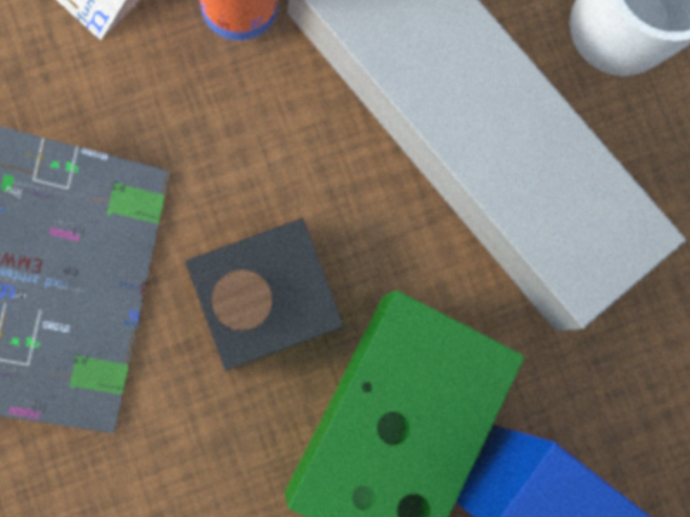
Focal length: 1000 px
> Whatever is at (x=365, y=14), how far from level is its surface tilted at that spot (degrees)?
0 deg
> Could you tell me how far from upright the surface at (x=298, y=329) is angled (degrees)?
90 deg
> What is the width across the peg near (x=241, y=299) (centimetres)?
3 centimetres
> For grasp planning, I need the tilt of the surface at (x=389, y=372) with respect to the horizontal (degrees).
0 deg
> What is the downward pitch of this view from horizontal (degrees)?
83 deg
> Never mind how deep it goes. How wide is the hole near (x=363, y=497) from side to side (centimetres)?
1 centimetre
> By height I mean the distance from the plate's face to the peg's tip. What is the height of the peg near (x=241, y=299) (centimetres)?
1 centimetre
